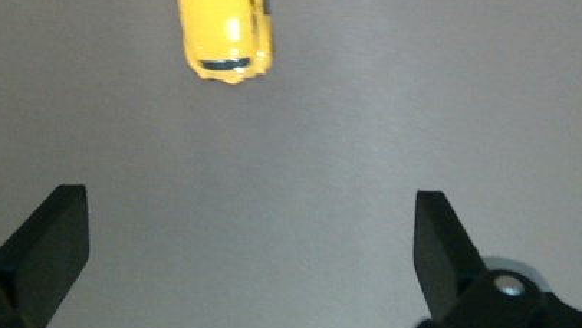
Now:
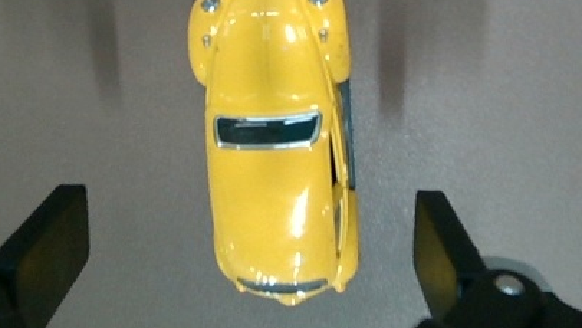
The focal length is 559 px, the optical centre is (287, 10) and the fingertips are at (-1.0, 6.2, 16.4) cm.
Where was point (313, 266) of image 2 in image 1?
[243, 47]
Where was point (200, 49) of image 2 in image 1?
out of view
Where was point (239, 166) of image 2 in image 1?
out of view
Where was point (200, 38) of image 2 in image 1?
out of view
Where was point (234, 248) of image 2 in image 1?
[197, 42]
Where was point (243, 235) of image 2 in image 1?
[201, 33]
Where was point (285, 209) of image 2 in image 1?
[225, 16]
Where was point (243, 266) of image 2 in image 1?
[203, 55]
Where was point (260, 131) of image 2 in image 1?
out of view
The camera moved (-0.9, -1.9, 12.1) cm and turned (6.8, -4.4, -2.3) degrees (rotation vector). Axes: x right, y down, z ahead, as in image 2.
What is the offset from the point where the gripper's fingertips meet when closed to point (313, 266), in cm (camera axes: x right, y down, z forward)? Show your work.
Same point in image 1: (243, 47)
Lens distortion: small
Corrected for the turn = (243, 47) rotated by (-6.8, 4.4, 2.3) degrees = (283, 113)
Shift in y = 113 - 266 = -153 px
Pixels from centre = 113 - 10 = 103 px
Depth = (focal length * move down - pixels from centre * move ahead) / shift = (559 * (-1.9) - 103 * 12.1) / (-153) = (-1062.1 - 1246.3) / (-153) = -2308.4 / (-153) = 15.1 cm
Right of the camera = (x - centre x) * depth / focal length = (313 - 287) * 15.1 / 559 = 0.7 cm
Down from the camera = (y - centre y) * depth / focal length = (266 - 10) * 15.1 / 559 = 6.9 cm
From the fingertips = (right, down, depth) - fingertips = (0.7, 6.9, 15.1) - (-1.0, 6.2, 16.4) = (1.7, 0.7, -1.3) cm
Between the fingers? yes
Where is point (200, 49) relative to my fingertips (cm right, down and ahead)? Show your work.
Same point in image 1: out of view, so can't triangulate
Depth by eye: about 16.2 cm
Right of the camera = (x - centre x) * depth / focal length = (200 - 287) * 16.2 / 559 = -2.5 cm
Down from the camera = (y - centre y) * depth / focal length = (49 - 10) * 16.2 / 559 = 1.1 cm
From the fingertips = (right, down, depth) - fingertips = (-2.5, 1.1, 16.2) - (-1.0, 6.2, 16.4) = (-1.5, -5.1, -0.2) cm
Between the fingers? no
